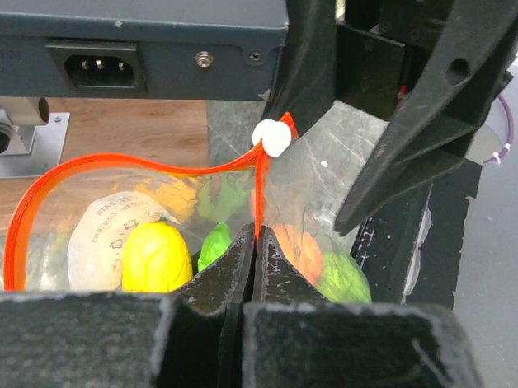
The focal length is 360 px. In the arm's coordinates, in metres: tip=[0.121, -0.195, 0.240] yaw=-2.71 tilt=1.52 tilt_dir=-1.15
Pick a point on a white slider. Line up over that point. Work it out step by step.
White slider: pixel (272, 139)
Spot straight below the gripper: (238, 351)
Offset right in the image ≈ 0.003 m
Offset up in the image ≈ 0.048 m
Image right, in the arm's axes = (cos(yaw), sin(yaw)) = (cos(-2.71), sin(-2.71)) = (-0.908, -0.418)
Image up, in the arm's axes = (-sin(yaw), cos(yaw)) = (0.418, -0.908)
Move = offset right × image right + offset up × image up = 0.003 × (-0.908, -0.418) + 0.048 × (0.418, -0.908) = (0.017, -0.045) m
Target = tip + move = (0.121, -0.195) + (0.017, -0.045) = (0.138, -0.240) m
Length of the move = √(0.017² + (-0.045)²) = 0.048 m
Lined up already (within 0.02 m)? 0.048 ≥ 0.02, so no
